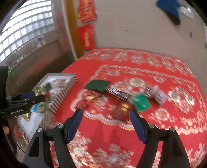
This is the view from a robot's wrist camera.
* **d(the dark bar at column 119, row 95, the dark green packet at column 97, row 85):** 9.2 centimeters
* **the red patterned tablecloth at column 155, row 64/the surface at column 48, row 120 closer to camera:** The surface at column 48, row 120
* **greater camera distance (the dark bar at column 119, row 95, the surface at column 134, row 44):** The surface at column 134, row 44
